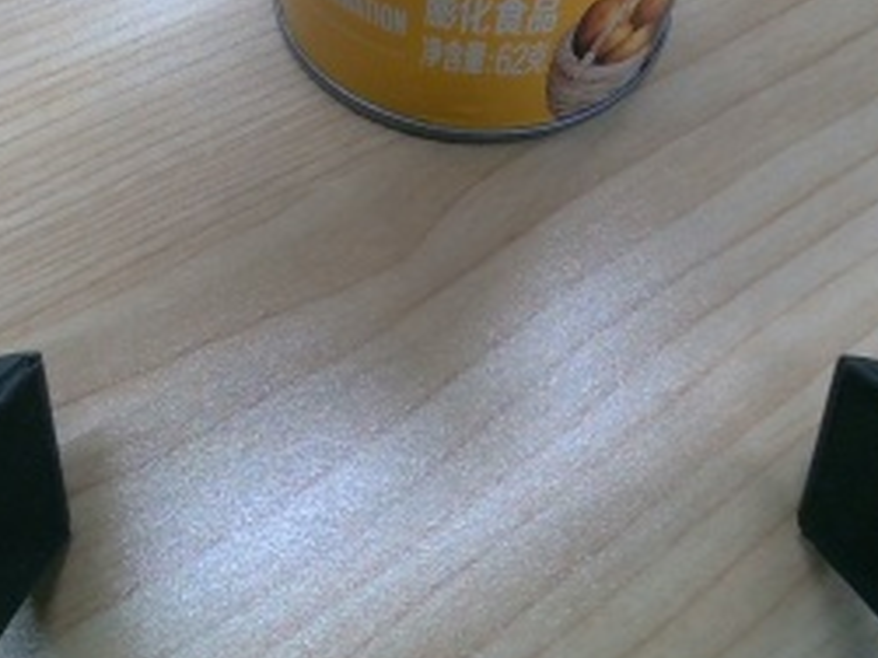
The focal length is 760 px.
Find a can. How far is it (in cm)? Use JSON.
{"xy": [473, 57], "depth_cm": 10.7}
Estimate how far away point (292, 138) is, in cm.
12.1
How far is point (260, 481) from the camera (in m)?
0.099
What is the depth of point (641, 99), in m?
0.125
